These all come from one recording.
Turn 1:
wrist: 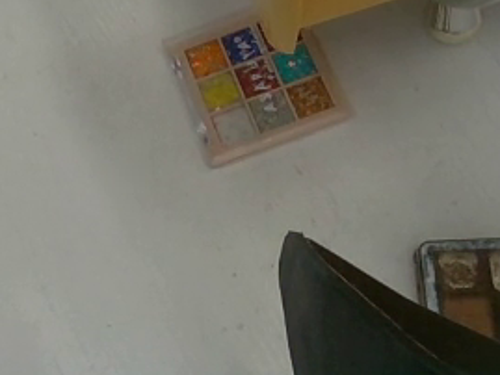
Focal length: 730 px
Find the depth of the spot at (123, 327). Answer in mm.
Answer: Approx. 331 mm
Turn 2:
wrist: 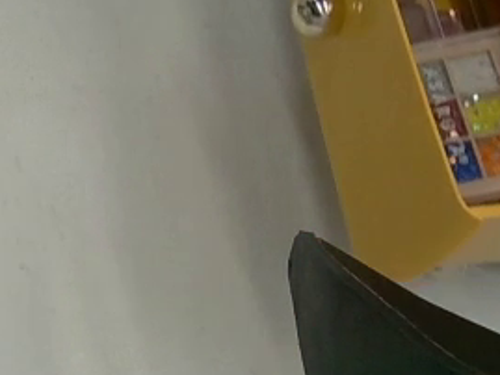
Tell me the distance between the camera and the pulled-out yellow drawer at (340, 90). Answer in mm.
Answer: Approx. 328 mm
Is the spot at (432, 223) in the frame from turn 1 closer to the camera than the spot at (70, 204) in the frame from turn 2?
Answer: Yep
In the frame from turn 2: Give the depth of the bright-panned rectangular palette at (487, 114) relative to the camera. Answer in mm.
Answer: Approx. 322 mm
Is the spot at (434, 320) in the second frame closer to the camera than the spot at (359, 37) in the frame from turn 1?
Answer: Yep
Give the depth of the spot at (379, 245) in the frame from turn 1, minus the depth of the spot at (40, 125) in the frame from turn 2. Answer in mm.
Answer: -72 mm
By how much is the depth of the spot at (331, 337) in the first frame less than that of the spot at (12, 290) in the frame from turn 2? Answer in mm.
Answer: 247 mm
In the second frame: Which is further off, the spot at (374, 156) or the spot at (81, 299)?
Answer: The spot at (81, 299)
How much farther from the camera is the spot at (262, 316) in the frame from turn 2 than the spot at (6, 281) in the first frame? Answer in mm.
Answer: 60 mm
